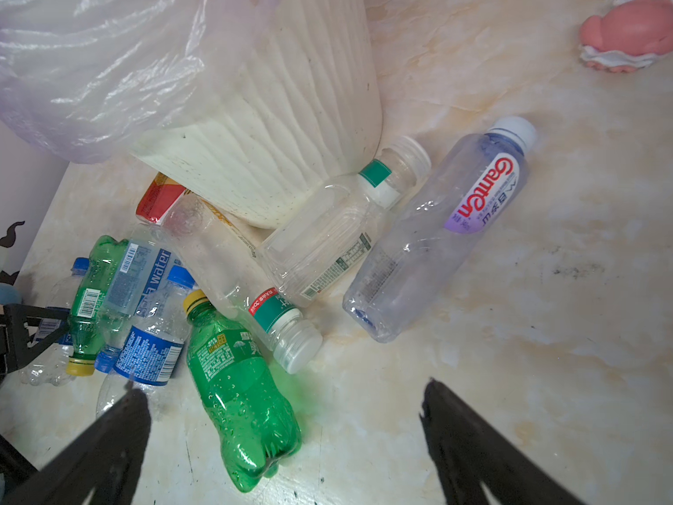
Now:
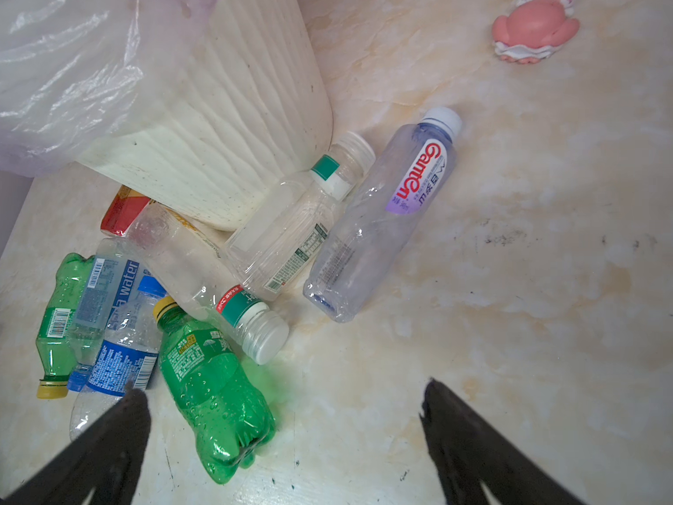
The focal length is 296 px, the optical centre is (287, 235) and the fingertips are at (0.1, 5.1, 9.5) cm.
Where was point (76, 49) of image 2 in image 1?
[138, 36]
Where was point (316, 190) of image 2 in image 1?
[360, 196]
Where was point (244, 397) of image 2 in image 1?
[269, 402]
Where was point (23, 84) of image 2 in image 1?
[81, 70]
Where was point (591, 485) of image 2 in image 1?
out of view
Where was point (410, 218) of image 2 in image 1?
[469, 238]
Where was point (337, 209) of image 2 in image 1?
[383, 218]
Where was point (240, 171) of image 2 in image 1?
[286, 170]
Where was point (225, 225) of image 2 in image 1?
[260, 223]
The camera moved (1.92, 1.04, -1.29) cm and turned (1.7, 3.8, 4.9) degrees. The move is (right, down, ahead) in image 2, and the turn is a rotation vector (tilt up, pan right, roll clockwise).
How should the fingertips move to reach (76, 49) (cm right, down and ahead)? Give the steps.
Same point in image 1: (138, 36)
Lens distortion: small
Corrected for the turn = (138, 36) rotated by (-1.7, -3.8, -4.9) degrees = (99, 56)
Shift in x = 99 - 76 = 23 px
Pixels from centre = 99 - 287 = -188 px
Depth = (focal length · move right - pixels from centre · move ahead) / shift = (296 · 1.92 - (-188) · (-1.29)) / 23 = (568.32 - 242.52) / 23 = 325.8 / 23 = 14.2 cm
Right of the camera ≈ -10.2 cm
Down from the camera ≈ -8.3 cm
Offset = (right, down, depth) - fingertips = (-10.2, -8.3, 14.2) - (0.1, 5.1, 9.5) = (-10.3, -13.4, 4.7) cm
Between the fingers? no
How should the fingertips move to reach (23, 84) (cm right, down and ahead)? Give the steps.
Same point in image 1: (81, 70)
Lens distortion: small
Corrected for the turn = (81, 70) rotated by (-1.7, -3.8, -4.9) degrees = (40, 93)
Shift in x = 40 - 23 = 17 px
Pixels from centre = 40 - 287 = -247 px
Depth = (focal length · move right - pixels from centre · move ahead) / shift = (296 · 1.92 - (-247) · (-1.29)) / 17 = (568.32 - 318.63) / 17 = 249.69 / 17 = 14.7 cm
Right of the camera ≈ -13.2 cm
Down from the camera ≈ -6.9 cm
Offset = (right, down, depth) - fingertips = (-13.2, -6.9, 14.7) - (0.1, 5.1, 9.5) = (-13.3, -12.0, 5.2) cm
Between the fingers? no
